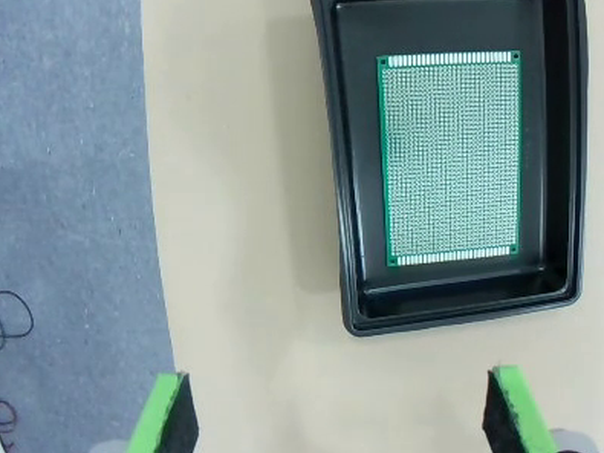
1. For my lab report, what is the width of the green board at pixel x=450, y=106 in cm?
7.9
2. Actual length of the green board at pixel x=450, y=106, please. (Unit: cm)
11.8
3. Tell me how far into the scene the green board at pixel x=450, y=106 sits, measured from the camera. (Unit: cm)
29.1
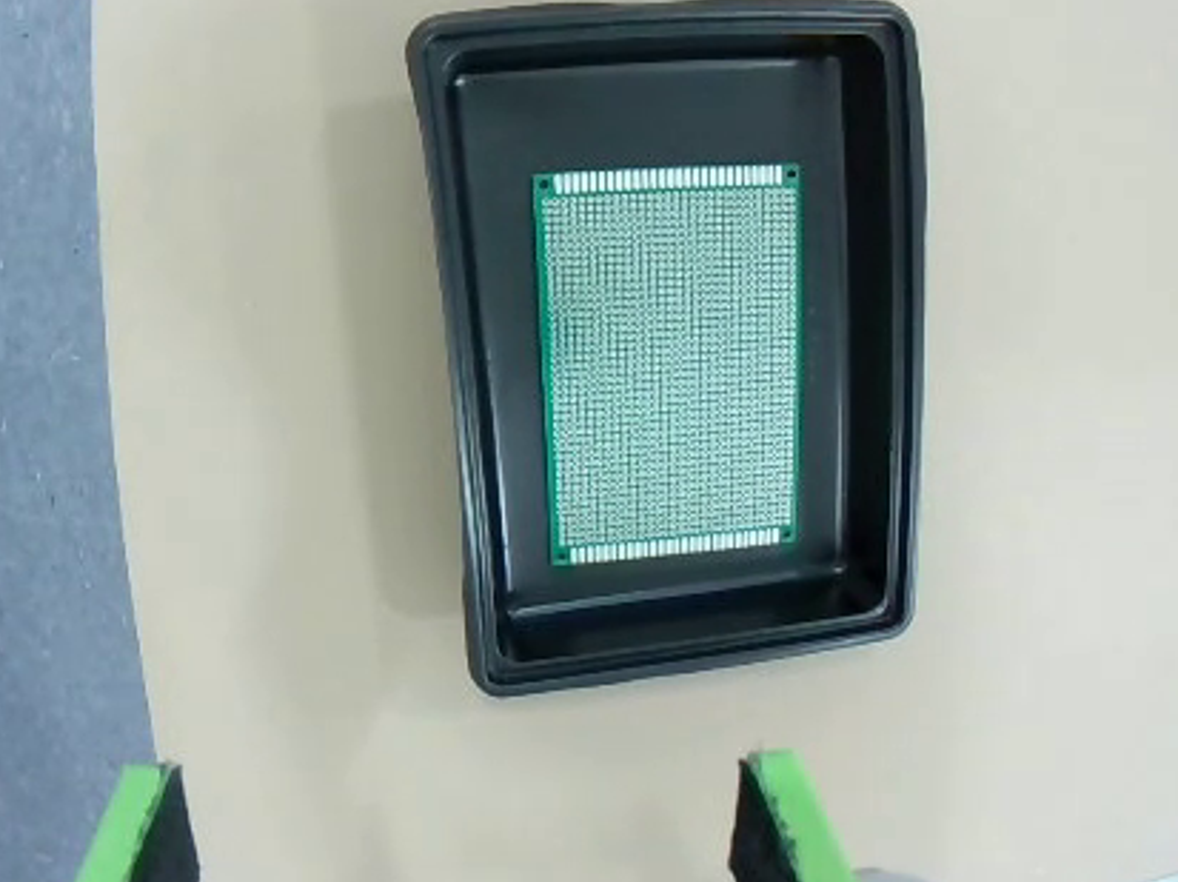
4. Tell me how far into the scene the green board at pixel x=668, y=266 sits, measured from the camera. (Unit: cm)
29.1
